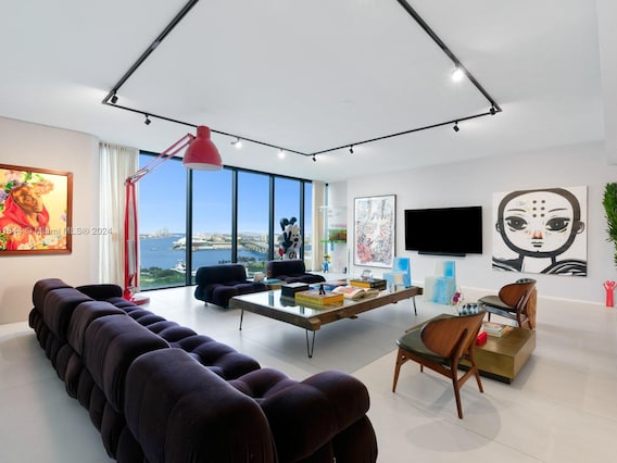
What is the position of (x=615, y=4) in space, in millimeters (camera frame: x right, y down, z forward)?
(1723, -1271, 1694)

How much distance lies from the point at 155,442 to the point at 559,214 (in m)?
7.00

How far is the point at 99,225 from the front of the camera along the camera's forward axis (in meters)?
5.79

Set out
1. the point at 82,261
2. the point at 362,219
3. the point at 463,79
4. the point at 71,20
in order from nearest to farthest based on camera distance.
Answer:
the point at 71,20, the point at 463,79, the point at 82,261, the point at 362,219

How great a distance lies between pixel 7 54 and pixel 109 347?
308cm

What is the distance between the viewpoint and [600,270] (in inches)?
209

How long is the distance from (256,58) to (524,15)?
2178 millimetres

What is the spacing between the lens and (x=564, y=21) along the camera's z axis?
2285mm

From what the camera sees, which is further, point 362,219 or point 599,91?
point 362,219

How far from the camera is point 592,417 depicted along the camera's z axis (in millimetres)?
2152

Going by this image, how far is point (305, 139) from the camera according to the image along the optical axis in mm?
5514

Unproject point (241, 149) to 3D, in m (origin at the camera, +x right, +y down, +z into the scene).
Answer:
(-1.29, -1.60, 6.19)

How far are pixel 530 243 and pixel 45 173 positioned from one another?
8385mm

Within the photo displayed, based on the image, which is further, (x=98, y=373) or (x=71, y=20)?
(x=71, y=20)

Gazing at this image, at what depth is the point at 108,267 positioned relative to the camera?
5.94 m

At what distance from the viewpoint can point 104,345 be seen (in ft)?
5.55

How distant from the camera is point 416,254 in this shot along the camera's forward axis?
777 cm

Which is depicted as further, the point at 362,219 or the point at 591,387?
the point at 362,219

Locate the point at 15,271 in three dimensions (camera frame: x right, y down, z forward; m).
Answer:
(-4.13, 0.56, 4.61)

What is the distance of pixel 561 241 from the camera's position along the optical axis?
565 centimetres

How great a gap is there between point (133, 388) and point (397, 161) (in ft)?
22.1

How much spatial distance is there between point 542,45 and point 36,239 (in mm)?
6557

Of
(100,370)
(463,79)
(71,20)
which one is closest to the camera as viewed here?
(100,370)
